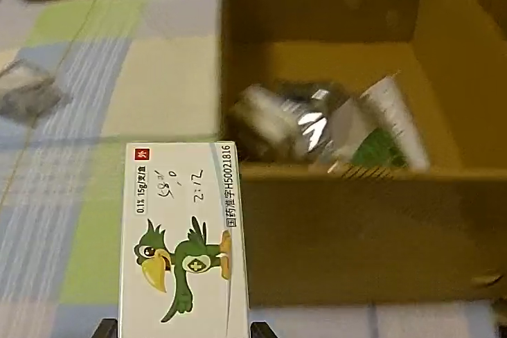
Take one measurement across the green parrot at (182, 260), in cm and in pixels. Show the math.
Actual size ≈ 2.6 cm
Edge pixels: (145, 276), (230, 241)
Size in pixels = √((230 - 145)² + (276 - 241)²) = 92 px
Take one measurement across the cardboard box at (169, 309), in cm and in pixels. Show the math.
Actual size ≈ 3.4 cm
Edge pixels: (119, 309), (247, 309)
Size in pixels = 247 - 119 = 128 px
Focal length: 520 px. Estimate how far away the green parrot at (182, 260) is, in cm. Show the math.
Distance = focal length · actual size / size in pixels = 520 · 2.6 / 92 = 14.7 cm
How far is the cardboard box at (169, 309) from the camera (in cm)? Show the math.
Distance = focal length · actual size / size in pixels = 520 · 3.4 / 128 = 13.8 cm
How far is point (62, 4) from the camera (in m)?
0.663
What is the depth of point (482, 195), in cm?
24.5
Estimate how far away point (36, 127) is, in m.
0.498
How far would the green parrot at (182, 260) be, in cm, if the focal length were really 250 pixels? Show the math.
Distance = focal length · actual size / size in pixels = 250 · 2.6 / 92 = 7.1 cm
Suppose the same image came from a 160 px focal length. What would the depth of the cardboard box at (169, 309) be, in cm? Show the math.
Distance = focal length · actual size / size in pixels = 160 · 3.4 / 128 = 4.2 cm
